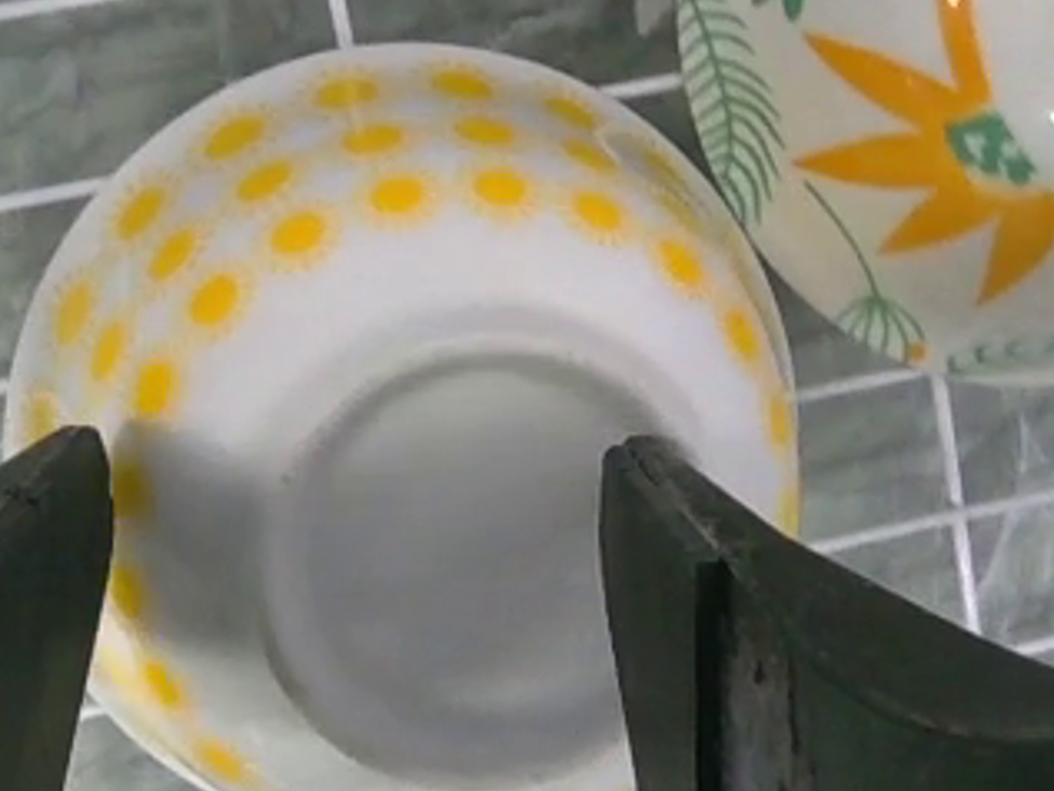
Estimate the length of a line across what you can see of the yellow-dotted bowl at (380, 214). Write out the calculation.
Actual size ~ 10.5 cm
Opposite edges: (187, 779), (605, 96)
Size in pixels = sqrt((605 - 187)**2 + (779 - 96)**2) = 801 px
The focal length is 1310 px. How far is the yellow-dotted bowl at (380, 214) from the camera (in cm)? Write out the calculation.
Distance = focal length * actual size / size in pixels = 1310 * 10.5 / 801 = 17.2 cm
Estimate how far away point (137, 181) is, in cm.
17.3
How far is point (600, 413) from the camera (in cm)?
15.6
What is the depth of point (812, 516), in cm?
26.2
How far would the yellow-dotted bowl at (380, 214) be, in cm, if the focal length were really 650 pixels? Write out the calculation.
Distance = focal length * actual size / size in pixels = 650 * 10.5 / 801 = 8.5 cm
